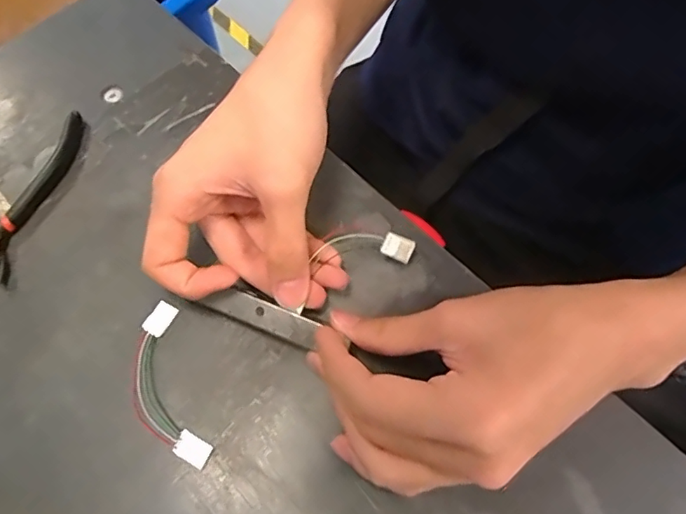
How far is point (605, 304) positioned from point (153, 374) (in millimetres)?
220

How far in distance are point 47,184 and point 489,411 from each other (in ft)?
0.926

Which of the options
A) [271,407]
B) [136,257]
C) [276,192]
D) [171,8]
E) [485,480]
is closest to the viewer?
[485,480]

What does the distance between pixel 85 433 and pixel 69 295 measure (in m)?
0.076

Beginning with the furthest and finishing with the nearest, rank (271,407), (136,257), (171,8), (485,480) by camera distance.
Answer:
(171,8)
(136,257)
(271,407)
(485,480)

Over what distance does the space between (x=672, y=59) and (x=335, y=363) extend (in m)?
0.280

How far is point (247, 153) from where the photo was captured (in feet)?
0.801

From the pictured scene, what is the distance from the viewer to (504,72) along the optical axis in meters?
0.393

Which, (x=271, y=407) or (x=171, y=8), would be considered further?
(x=171, y=8)

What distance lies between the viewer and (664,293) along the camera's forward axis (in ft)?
0.810

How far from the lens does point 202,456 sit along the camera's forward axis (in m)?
0.261

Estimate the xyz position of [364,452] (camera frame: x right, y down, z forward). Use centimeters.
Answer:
(0.9, 8.6, 24.5)

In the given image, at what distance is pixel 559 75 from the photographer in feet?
1.231

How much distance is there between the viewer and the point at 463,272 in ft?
0.985

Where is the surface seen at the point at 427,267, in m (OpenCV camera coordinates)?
(0.046, 0.005, 0.301)

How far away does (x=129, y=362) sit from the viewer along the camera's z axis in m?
0.282

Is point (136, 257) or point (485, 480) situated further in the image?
point (136, 257)

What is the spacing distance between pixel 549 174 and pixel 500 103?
6.4 centimetres

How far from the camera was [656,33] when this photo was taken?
33.2cm

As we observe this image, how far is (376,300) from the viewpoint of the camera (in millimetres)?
295

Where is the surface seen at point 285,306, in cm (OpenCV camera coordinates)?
(-2.9, 2.5, 27.3)

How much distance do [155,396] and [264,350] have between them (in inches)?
2.34

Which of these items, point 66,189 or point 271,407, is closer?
point 271,407
